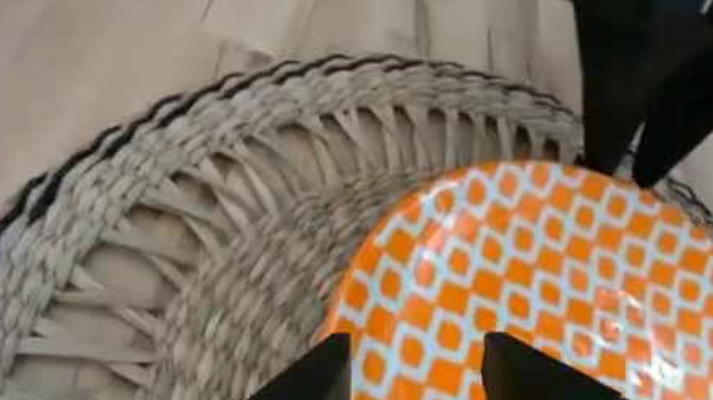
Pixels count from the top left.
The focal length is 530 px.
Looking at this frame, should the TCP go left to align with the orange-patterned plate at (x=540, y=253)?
No.
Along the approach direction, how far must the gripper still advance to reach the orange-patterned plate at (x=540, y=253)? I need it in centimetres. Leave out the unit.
10
